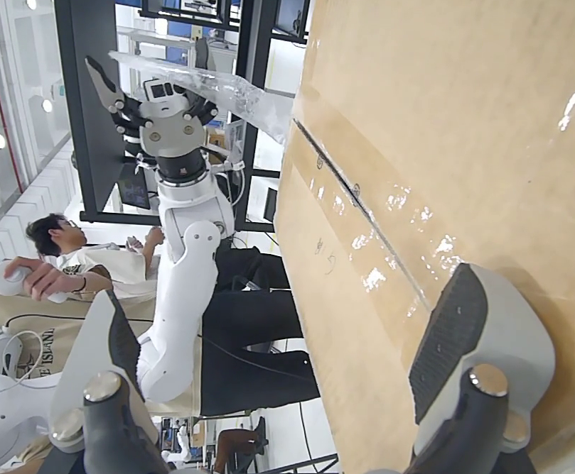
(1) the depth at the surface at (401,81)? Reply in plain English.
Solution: In camera coordinates, the surface at (401,81) has a depth of 5.8 in.
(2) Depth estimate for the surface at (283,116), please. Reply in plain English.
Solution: The range from the camera to the surface at (283,116) is 11.9 in.
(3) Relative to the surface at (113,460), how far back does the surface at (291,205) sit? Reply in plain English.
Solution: Relative to the camera, the surface at (291,205) is deeper than the surface at (113,460) by 9.1 in.
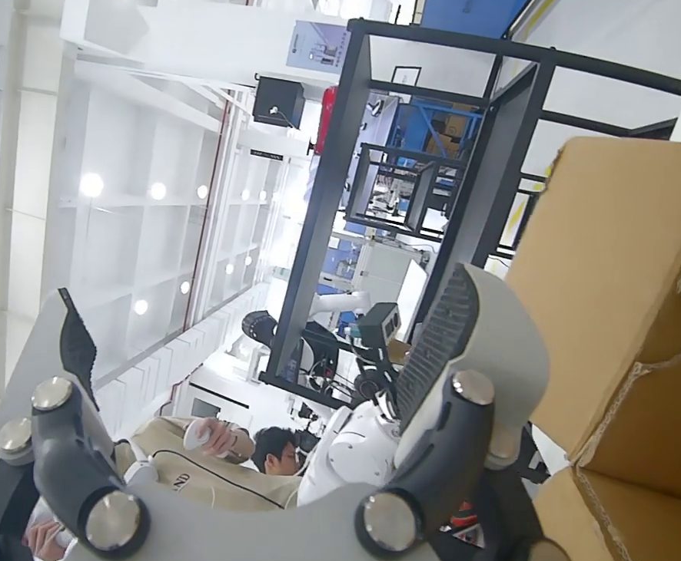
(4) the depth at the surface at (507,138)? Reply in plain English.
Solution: In camera coordinates, the surface at (507,138) has a depth of 29.1 in.
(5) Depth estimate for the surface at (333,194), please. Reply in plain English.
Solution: The range from the camera to the surface at (333,194) is 34.1 in.
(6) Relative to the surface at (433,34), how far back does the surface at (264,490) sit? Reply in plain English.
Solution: Relative to the camera, the surface at (264,490) is deeper than the surface at (433,34) by 11.3 in.
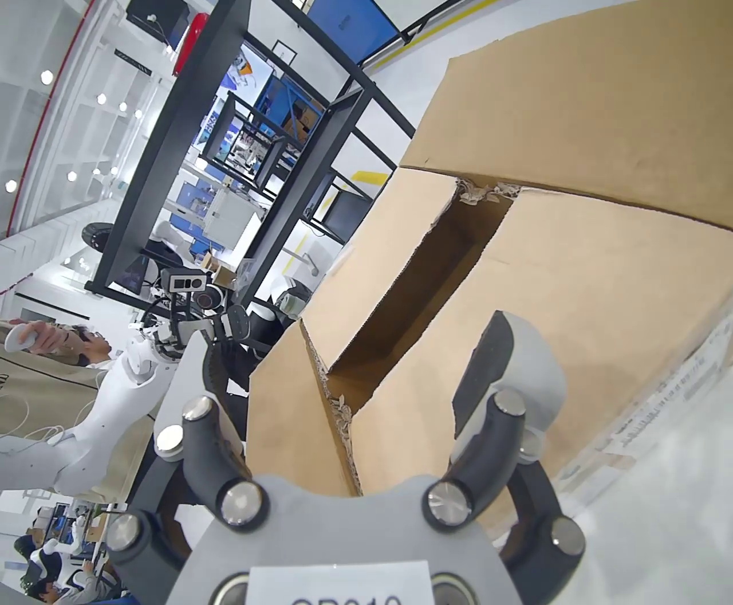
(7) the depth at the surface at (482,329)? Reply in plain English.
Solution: In camera coordinates, the surface at (482,329) has a depth of 6.5 in.
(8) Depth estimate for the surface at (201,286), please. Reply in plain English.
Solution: The range from the camera to the surface at (201,286) is 18.8 in.
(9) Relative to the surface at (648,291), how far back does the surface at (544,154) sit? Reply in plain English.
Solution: Relative to the camera, the surface at (544,154) is deeper than the surface at (648,291) by 2.3 in.
